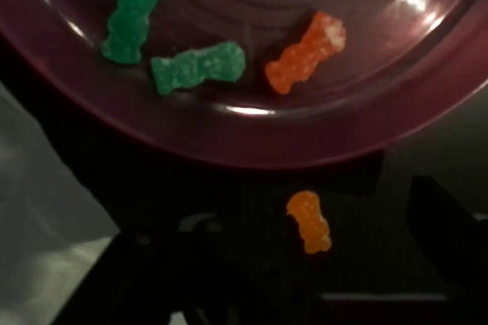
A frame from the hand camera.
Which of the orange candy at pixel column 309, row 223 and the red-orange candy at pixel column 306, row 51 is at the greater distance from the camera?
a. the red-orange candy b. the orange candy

b.

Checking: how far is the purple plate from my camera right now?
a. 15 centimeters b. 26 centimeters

a.

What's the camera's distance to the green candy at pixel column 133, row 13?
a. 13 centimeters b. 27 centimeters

a.

